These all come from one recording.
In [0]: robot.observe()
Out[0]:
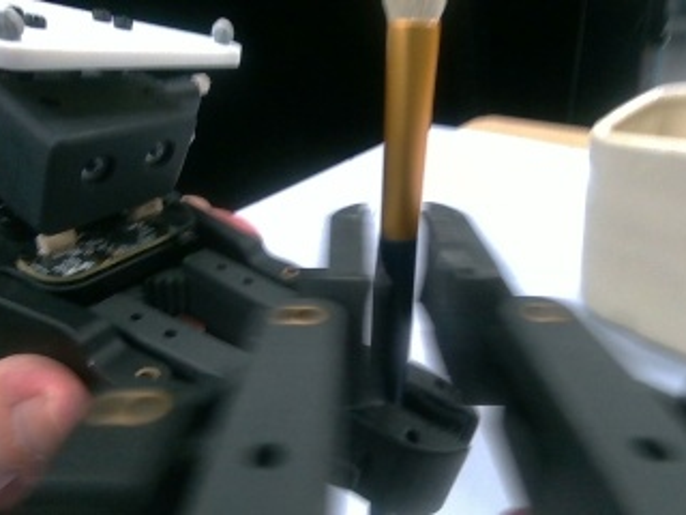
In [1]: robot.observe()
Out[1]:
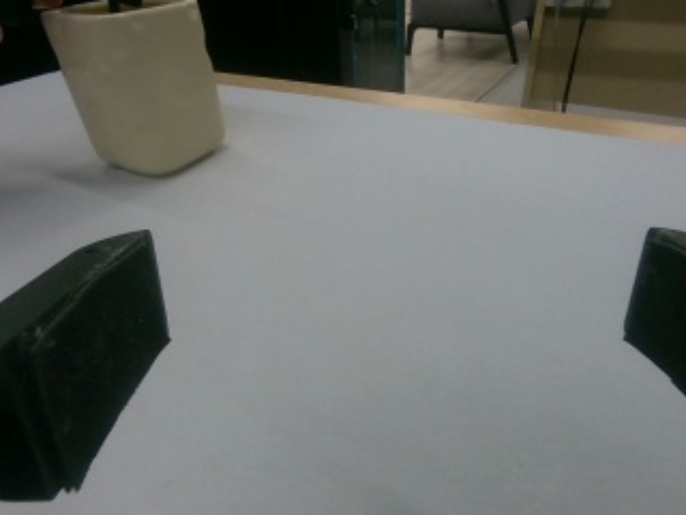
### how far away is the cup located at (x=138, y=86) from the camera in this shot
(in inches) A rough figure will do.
About 12 inches.

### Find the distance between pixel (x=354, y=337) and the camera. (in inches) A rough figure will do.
Depth: 8 inches.

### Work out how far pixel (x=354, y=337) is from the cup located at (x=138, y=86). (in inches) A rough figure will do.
Around 9 inches.

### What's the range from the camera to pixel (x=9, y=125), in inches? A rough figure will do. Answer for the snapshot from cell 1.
Somewhere near 19 inches.

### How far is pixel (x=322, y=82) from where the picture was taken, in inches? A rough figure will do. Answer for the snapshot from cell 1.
Approximately 63 inches.

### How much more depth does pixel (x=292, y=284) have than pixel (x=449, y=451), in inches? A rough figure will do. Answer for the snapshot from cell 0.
Pixel (x=292, y=284) is farther by 2 inches.

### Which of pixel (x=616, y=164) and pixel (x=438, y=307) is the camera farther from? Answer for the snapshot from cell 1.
Pixel (x=616, y=164), I'd say.

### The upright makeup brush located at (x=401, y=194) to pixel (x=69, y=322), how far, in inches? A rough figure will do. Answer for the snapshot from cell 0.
That's roughly 3 inches.

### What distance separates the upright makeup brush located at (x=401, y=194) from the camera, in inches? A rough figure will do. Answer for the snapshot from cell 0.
About 3 inches from the camera.

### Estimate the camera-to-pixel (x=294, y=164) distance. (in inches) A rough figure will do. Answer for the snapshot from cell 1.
Somewhere near 14 inches.

